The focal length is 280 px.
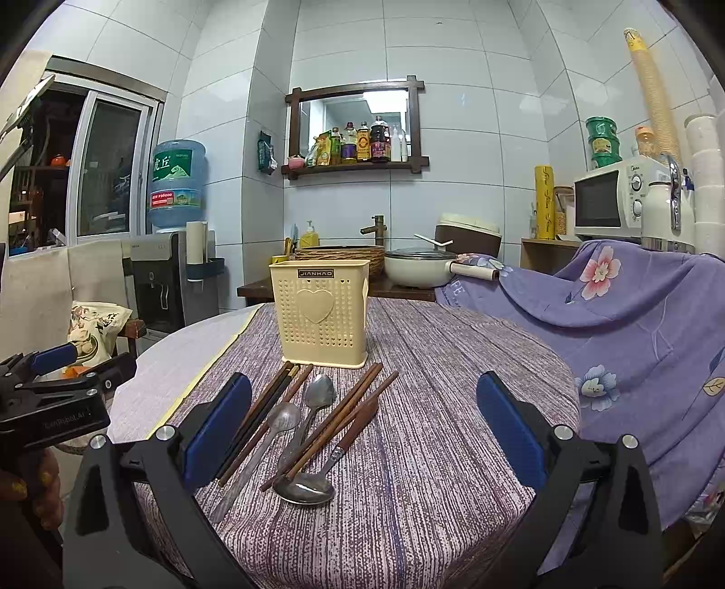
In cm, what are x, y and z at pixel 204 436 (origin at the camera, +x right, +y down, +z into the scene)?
(-4.7, 4.3, 6.5)

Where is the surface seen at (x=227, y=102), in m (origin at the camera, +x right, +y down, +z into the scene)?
(-0.655, -0.919, 1.003)

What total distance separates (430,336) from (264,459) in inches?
15.42

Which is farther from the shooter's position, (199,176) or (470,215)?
(470,215)

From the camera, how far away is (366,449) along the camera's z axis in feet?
0.769

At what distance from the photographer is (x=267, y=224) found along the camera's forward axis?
1311mm

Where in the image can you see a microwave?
(612, 200)

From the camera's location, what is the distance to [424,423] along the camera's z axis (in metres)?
0.269

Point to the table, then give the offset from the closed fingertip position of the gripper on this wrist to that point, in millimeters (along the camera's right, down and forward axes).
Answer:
(431, 453), offset (62, 112, 92)

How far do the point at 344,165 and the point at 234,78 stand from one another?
2.508 feet

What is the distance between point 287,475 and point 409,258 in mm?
853

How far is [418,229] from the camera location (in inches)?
53.86

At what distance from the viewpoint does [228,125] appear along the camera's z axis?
1.026 m

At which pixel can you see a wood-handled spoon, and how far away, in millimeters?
(308, 490), 164 millimeters

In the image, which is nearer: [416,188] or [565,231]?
[565,231]

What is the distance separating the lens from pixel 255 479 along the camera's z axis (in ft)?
0.612

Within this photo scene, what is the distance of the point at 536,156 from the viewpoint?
1159 millimetres

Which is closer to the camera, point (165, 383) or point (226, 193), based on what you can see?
point (165, 383)

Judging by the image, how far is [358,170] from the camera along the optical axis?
133.5 centimetres

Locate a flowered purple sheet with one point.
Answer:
(635, 326)

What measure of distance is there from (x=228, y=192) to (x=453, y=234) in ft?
3.284
